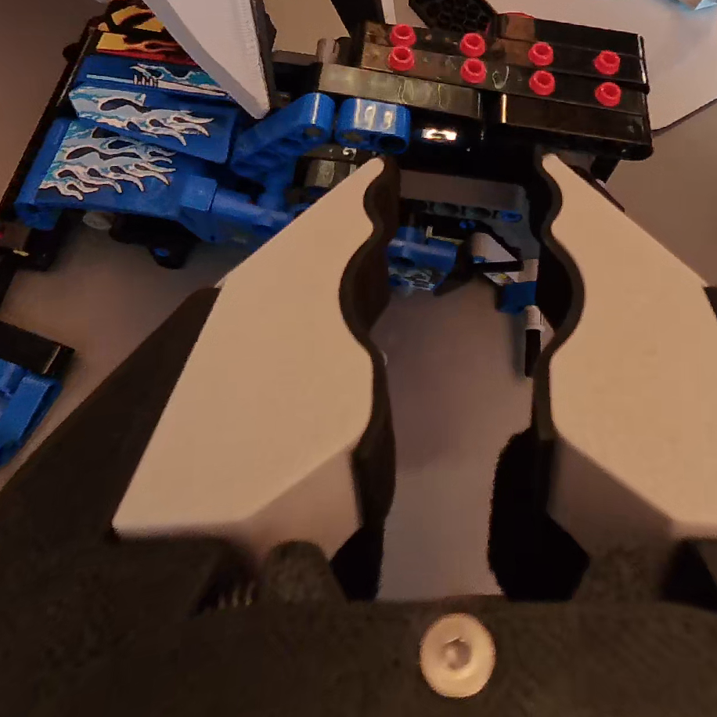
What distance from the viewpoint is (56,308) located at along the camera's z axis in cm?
20.0

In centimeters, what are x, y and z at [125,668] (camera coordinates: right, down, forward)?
(-1.7, 2.2, 5.9)

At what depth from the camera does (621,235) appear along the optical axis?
0.10 metres

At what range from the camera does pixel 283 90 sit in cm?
14.3

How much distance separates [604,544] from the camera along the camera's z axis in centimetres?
7.5

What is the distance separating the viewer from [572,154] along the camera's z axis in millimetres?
131

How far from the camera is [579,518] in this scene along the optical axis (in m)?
0.08

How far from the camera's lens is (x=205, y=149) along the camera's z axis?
0.15 m

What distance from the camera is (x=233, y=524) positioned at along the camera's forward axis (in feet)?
0.23

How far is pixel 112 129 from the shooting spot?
0.15m

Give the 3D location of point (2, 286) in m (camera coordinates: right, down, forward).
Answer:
(-0.095, -0.024, 0.193)

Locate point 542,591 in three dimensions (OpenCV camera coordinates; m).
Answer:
(0.052, 0.060, 0.182)
